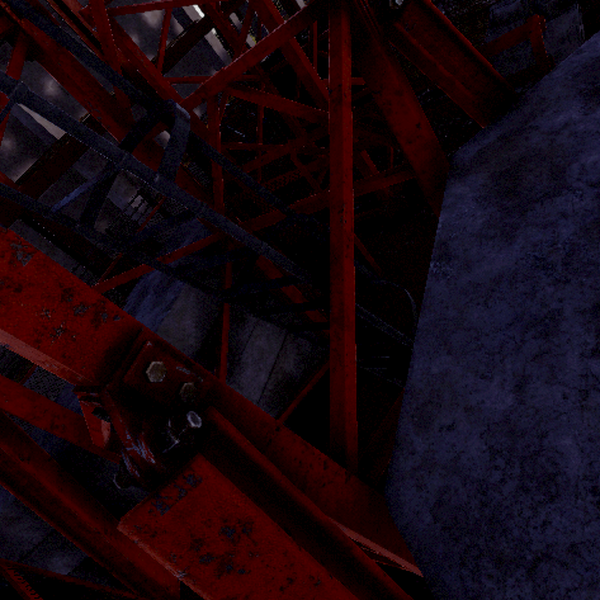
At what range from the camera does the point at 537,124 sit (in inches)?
95.2

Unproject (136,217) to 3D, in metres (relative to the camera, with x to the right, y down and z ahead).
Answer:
(-5.33, -2.71, 13.16)

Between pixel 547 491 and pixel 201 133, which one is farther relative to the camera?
pixel 201 133

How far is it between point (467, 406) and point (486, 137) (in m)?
1.90

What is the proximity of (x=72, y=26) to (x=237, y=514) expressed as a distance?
10826 millimetres

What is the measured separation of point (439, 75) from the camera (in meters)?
2.57

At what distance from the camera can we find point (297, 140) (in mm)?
4472

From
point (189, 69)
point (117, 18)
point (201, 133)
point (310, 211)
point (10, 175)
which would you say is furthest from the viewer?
point (189, 69)

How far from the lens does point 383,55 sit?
2.35 meters

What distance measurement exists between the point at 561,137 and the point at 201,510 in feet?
8.35

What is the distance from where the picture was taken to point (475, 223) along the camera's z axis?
2.23 m

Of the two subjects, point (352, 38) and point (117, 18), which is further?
point (117, 18)

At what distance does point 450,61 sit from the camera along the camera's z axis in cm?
253

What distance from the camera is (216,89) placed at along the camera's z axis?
294cm

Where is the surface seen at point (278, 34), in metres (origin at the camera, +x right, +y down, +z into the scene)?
(-0.13, -1.67, 2.48)

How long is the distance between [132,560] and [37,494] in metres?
1.20

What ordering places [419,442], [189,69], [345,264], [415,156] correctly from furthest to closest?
[189,69] → [415,156] → [345,264] → [419,442]

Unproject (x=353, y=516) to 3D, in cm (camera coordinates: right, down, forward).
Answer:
(21, 84, 162)

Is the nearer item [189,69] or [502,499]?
[502,499]

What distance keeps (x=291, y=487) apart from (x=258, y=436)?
0.21 metres

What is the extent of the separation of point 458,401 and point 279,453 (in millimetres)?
784

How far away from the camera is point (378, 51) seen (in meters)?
2.33

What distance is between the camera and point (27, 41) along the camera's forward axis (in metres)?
3.08
